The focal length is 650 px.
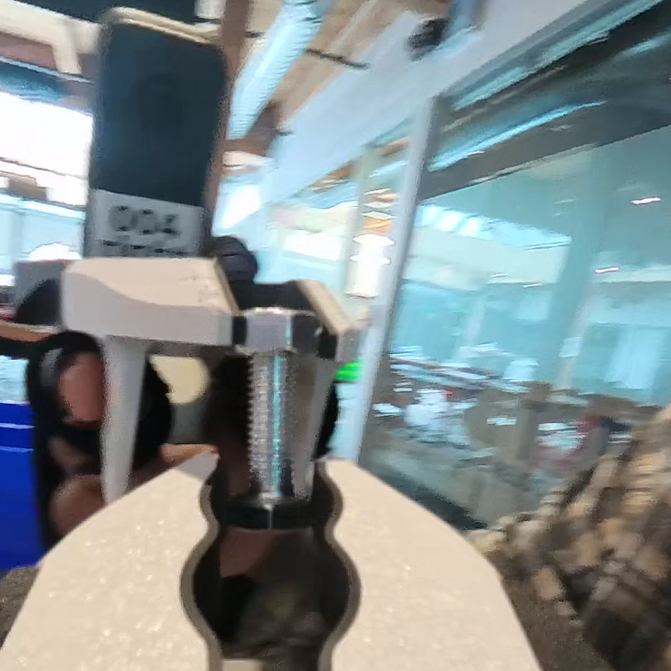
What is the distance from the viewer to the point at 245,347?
0.400 feet

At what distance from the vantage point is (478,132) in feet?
14.326

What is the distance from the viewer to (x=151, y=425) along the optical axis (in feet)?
0.560

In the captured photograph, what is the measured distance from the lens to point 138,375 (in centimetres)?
14.3

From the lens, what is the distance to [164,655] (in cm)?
7.1

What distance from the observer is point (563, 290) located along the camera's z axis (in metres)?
3.466

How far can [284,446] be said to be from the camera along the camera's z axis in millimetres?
125
